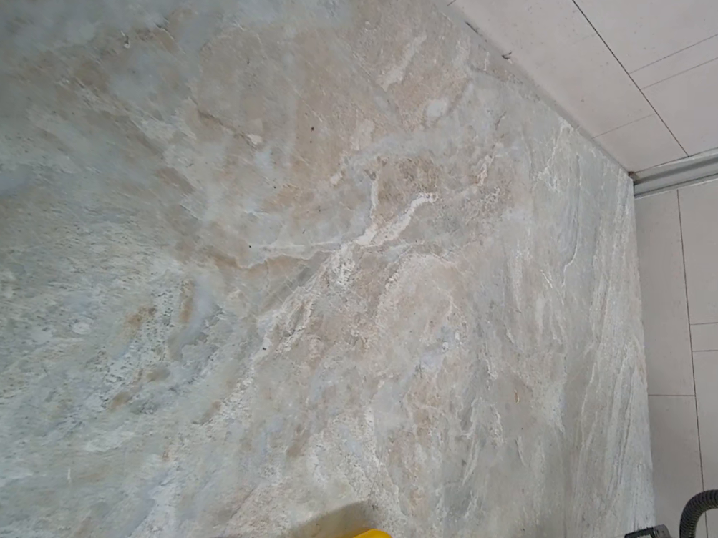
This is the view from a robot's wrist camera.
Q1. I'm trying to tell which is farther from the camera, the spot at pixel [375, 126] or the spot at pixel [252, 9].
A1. The spot at pixel [375, 126]

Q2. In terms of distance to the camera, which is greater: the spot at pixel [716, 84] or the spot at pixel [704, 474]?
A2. The spot at pixel [704, 474]

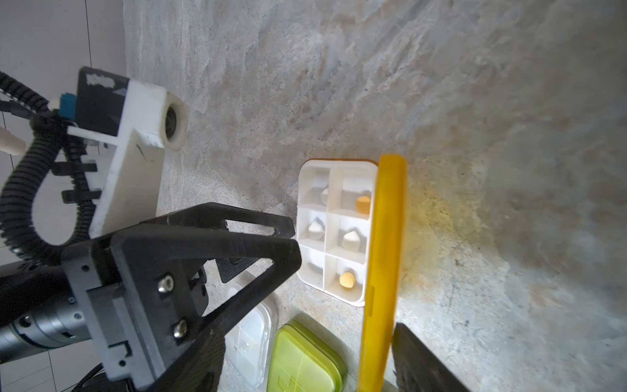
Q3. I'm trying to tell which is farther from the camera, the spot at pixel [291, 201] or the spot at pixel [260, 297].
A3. The spot at pixel [291, 201]

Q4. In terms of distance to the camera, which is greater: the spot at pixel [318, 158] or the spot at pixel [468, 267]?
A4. The spot at pixel [318, 158]

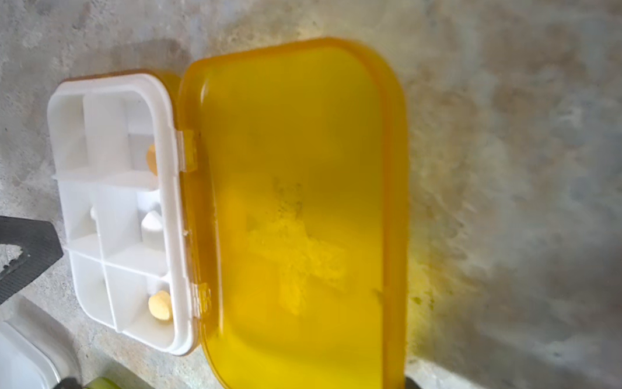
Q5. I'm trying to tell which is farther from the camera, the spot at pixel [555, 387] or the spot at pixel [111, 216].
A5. The spot at pixel [111, 216]

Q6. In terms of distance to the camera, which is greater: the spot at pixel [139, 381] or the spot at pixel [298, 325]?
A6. The spot at pixel [139, 381]

